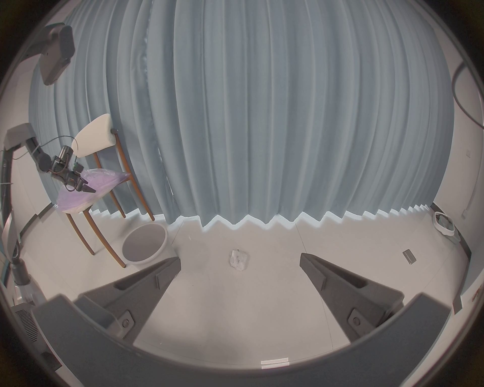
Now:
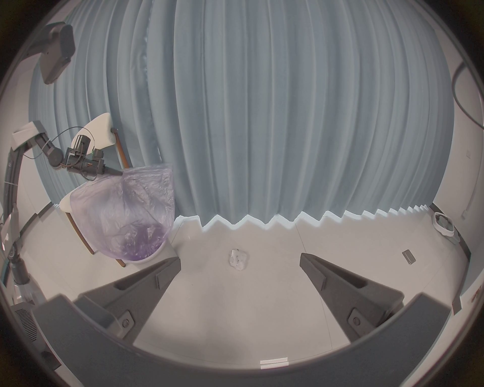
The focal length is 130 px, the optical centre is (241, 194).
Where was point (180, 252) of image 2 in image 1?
[180, 253]
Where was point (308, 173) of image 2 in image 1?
[308, 174]
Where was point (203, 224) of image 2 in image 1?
[203, 225]
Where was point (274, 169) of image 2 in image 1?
[274, 169]
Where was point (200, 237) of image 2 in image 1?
[200, 237]
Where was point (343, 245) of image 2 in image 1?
[343, 245]
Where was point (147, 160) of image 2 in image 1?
[148, 161]
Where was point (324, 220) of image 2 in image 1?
[325, 221]
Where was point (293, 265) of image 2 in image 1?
[293, 265]
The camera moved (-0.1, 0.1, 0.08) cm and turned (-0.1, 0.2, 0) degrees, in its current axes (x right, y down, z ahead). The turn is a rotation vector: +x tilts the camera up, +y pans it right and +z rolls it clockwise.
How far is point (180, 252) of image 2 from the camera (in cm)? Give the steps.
In image 1: (180, 253)
Lens distortion: too large to triangulate
Depth ≈ 66.2 cm
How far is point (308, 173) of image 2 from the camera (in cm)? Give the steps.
In image 1: (308, 174)
Lens distortion: too large to triangulate
Depth ≈ 61.9 cm
